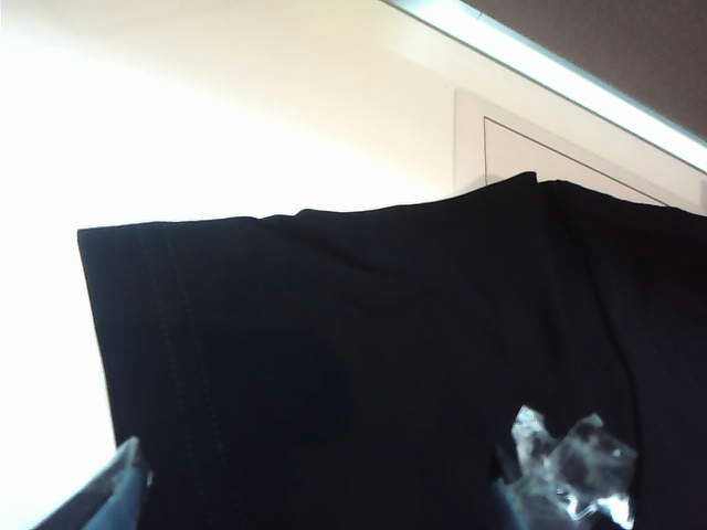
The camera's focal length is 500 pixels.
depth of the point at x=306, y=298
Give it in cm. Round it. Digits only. 14
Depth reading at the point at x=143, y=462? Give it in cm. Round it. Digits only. 11
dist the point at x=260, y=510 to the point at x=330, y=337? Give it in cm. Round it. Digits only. 5
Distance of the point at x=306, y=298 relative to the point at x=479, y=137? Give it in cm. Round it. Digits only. 12
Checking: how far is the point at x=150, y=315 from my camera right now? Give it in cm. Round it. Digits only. 12
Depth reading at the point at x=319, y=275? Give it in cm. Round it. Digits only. 15
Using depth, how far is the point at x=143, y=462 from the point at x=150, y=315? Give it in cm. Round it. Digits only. 3
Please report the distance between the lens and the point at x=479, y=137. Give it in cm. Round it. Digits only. 22
